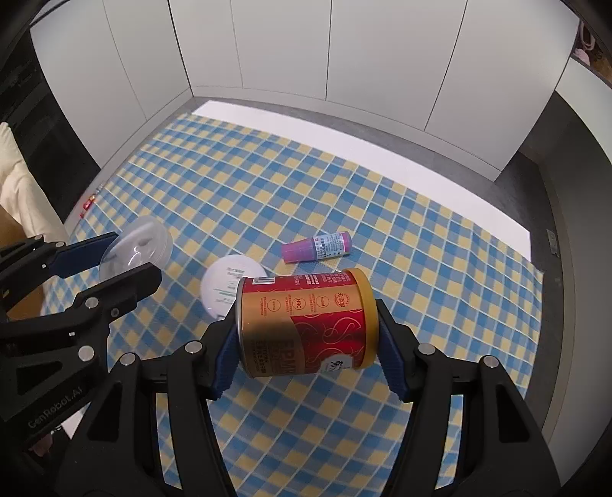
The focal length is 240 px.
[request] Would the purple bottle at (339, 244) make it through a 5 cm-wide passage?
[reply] Yep
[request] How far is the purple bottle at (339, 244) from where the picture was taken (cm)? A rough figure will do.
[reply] Around 19 cm
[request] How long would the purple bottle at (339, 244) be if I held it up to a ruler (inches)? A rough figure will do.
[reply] Around 2 in
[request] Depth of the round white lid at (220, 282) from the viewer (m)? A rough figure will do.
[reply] Around 0.17 m
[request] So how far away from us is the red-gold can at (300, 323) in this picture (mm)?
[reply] Around 93 mm
